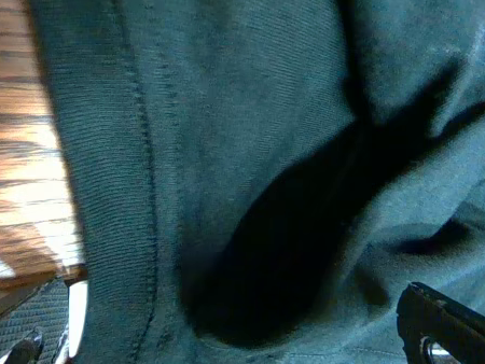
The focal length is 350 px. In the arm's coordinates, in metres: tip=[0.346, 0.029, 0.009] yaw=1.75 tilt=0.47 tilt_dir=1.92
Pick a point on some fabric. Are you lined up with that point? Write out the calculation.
Fabric: at (318, 130)
Spot straight below the gripper: (205, 256)
Error right in the picture ≈ 0.038 m
Error up in the picture ≈ 0.038 m
Picture right, in the arm's axes = (cos(yaw), sin(yaw)) = (cos(1.75), sin(1.75)) = (-0.178, 0.984)
Picture up, in the arm's axes = (-sin(yaw), cos(yaw)) = (-0.984, -0.178)
Move = error right * picture right + error up * picture up = 0.038 * (-0.178, 0.984) + 0.038 * (-0.984, -0.178) = (-0.044, 0.031) m
New position = tip + move = (0.346, 0.029) + (-0.044, 0.031) = (0.302, 0.060) m
Length of the move = sqrt((-0.044)^2 + 0.031^2) = 0.054 m
Lined up (within 0.02 m)? 0.054 >= 0.02, so no
